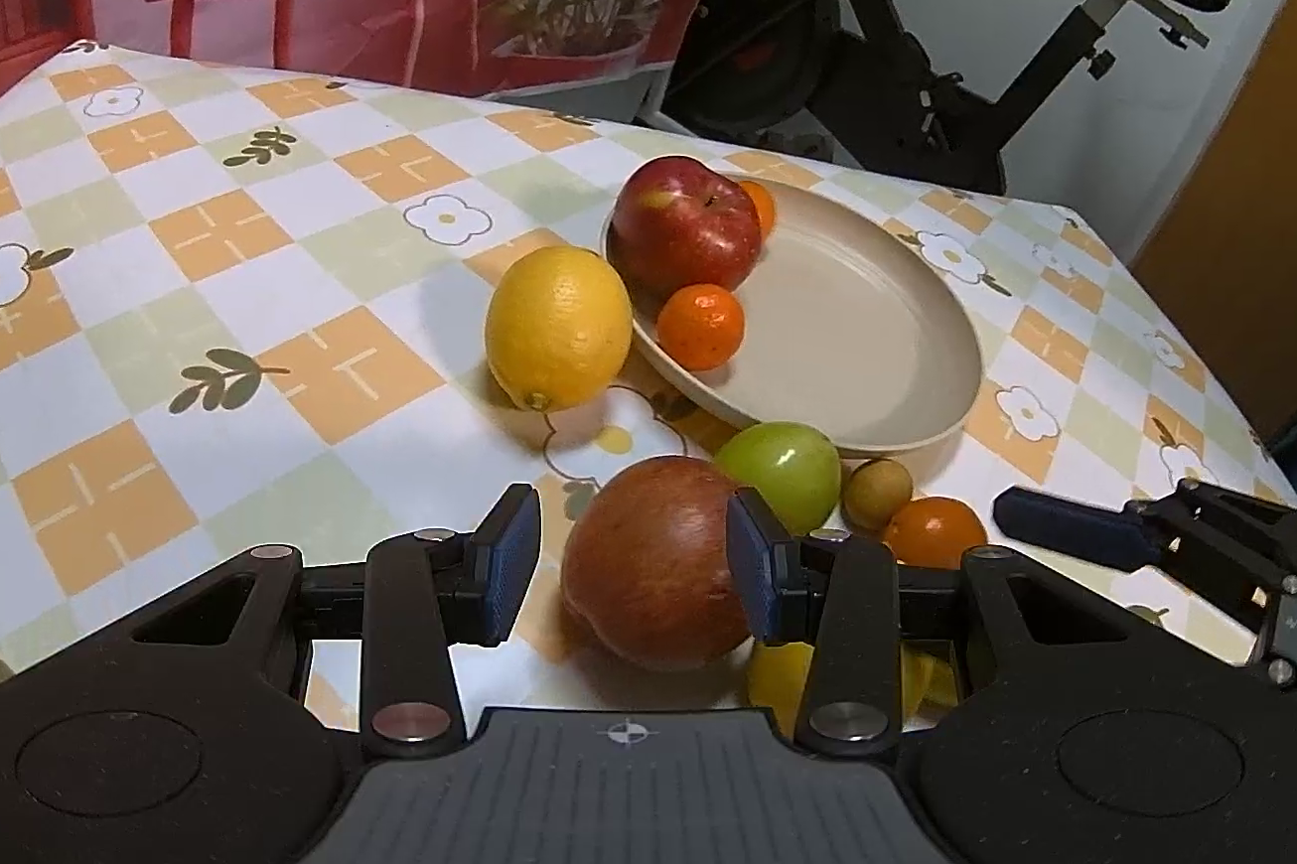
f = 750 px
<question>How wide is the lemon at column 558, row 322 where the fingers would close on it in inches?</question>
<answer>2.1 inches</answer>
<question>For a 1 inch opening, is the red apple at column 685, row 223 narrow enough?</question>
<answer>no</answer>
